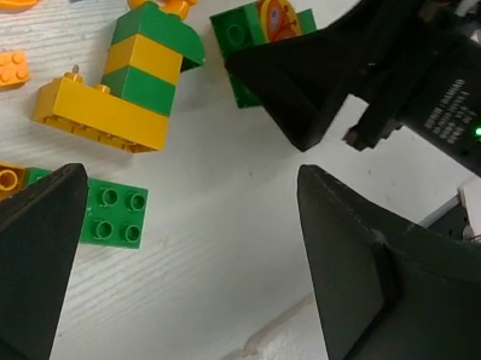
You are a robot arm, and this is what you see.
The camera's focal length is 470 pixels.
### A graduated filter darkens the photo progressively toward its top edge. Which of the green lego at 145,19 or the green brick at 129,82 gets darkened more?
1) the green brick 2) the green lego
2)

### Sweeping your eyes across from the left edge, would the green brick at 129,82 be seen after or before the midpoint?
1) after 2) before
2)

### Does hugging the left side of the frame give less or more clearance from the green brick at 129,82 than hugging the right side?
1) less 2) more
1)

